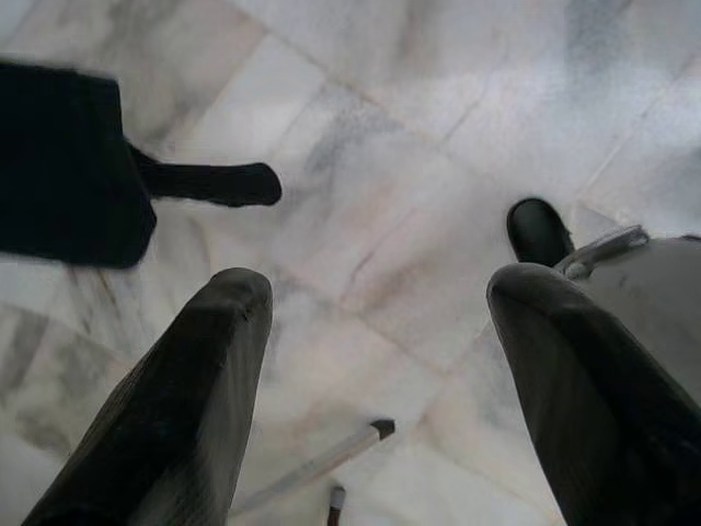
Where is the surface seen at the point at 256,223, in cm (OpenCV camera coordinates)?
(-16.5, -7.0, 76.0)

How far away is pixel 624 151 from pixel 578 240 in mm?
131

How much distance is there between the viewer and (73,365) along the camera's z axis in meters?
1.015

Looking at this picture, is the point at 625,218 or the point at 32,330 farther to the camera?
the point at 32,330

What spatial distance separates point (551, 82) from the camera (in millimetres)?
600

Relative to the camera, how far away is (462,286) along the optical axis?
68.9 centimetres

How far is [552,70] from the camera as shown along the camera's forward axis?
1.959 feet

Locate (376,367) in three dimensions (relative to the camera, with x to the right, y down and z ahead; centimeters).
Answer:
(3.8, 17.5, 76.3)

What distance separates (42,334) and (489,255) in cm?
99.3

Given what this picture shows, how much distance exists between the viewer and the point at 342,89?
0.668 meters

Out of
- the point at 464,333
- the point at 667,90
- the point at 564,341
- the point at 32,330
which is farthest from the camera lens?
the point at 32,330

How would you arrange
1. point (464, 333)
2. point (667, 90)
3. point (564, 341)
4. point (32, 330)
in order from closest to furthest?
1. point (564, 341)
2. point (667, 90)
3. point (464, 333)
4. point (32, 330)

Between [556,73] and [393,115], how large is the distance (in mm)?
225

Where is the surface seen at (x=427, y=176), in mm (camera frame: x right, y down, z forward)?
(109, -130, 667)

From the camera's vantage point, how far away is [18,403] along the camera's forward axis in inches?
44.00

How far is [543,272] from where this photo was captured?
0.305 ft

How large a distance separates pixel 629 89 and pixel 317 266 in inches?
19.99

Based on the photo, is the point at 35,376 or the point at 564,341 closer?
the point at 564,341

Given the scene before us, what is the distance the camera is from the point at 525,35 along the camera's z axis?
0.595 metres

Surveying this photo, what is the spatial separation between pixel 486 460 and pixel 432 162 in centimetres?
49.8

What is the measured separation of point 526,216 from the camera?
24.92 inches

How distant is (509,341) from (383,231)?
61.3 cm
